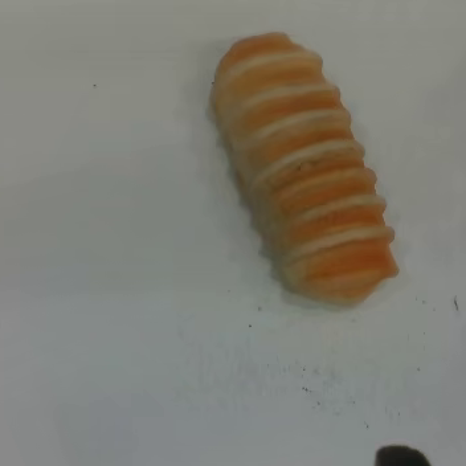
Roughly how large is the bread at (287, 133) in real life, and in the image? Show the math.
Real size ~ 14.7 cm
Endpoints: (248, 38), (357, 301)
Size in pixels = sqrt((357 - 248)**2 + (301 - 38)**2) = 285 px
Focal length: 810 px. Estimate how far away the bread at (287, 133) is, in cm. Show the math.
Depth = focal length * real size / size in pixels = 810 * 14.7 / 285 = 41.8 cm
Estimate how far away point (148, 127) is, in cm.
43.1
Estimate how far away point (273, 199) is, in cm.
39.4
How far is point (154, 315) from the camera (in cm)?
40.4
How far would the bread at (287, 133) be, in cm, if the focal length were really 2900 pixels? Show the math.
Depth = focal length * real size / size in pixels = 2900 * 14.7 / 285 = 149.6 cm
